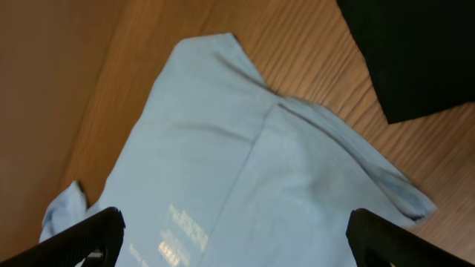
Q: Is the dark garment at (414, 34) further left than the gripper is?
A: nope
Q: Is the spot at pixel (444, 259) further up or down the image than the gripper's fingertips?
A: down
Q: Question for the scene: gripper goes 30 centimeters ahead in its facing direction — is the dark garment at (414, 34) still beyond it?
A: nope
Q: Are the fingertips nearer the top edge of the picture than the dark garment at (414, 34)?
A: nope
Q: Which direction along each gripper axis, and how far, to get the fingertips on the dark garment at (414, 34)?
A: right 16.3 centimeters; up 6.2 centimeters; forward 16.5 centimeters
